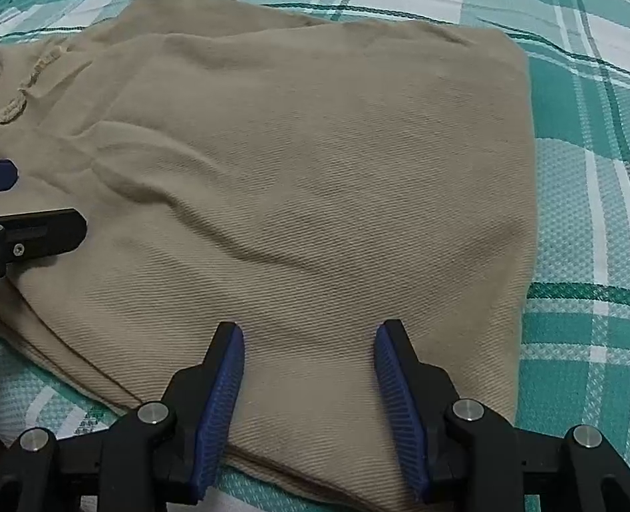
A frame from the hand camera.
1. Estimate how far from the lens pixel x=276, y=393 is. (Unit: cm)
Estimated at 11.3 cm.
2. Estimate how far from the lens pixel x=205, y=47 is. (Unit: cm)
Estimated at 18.8 cm.
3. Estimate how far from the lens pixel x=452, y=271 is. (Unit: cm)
Estimated at 12.1 cm.
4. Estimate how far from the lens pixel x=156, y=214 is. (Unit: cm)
Estimated at 15.0 cm.
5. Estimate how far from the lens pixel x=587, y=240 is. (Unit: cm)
Estimated at 13.4 cm.
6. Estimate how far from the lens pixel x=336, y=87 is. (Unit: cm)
Estimated at 15.7 cm.
